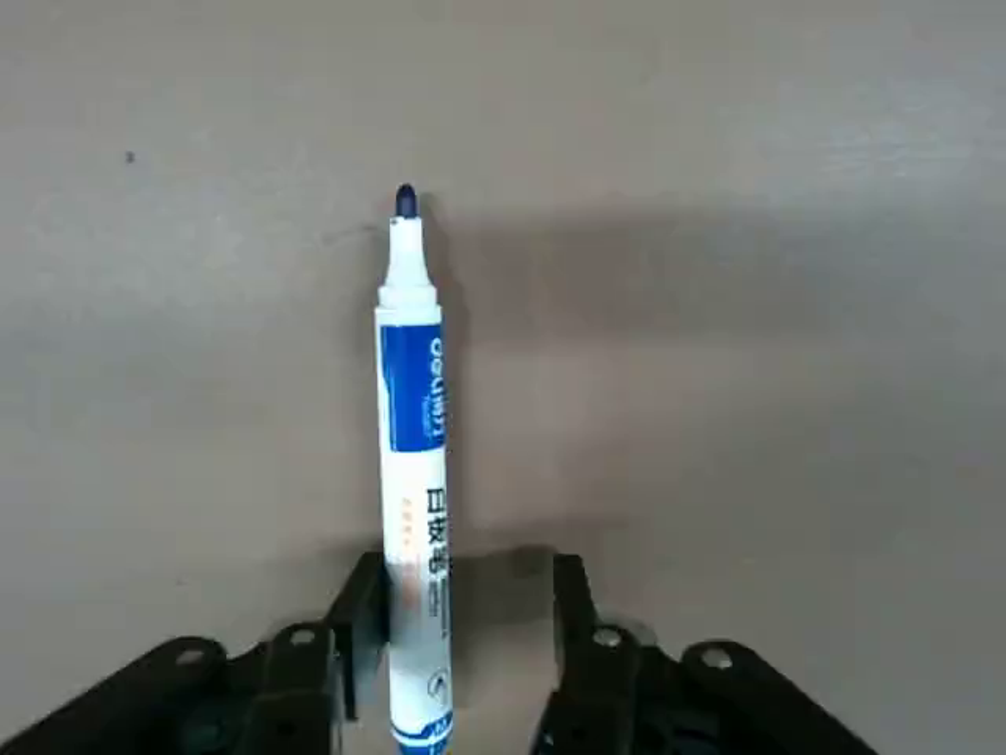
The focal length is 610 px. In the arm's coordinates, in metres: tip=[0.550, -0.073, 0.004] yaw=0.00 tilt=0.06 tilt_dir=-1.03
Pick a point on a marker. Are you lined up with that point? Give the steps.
Marker: pixel (406, 315)
Where the gripper would land: (474, 572)
Error right in the image ≈ -0.013 m
Error up in the image ≈ 0.070 m
Image right, in the arm's axes = (cos(yaw), sin(yaw)) = (cos(0.00), sin(0.00)) = (1.000, 0.000)
Image up, in the arm's axes = (-sin(yaw), cos(yaw)) = (0.000, 1.000)
Move = error right × image right + error up × image up = -0.013 × (1.000, 0.000) + 0.070 × (0.000, 1.000) = (-0.013, 0.070) m
Target = tip + move = (0.550, -0.073) + (-0.013, 0.070) = (0.537, -0.003) m
Distance to move = √((-0.013)² + 0.070²) = 0.071 m
Lined up (within 0.02 m)? 0.071 ≥ 0.02, so no
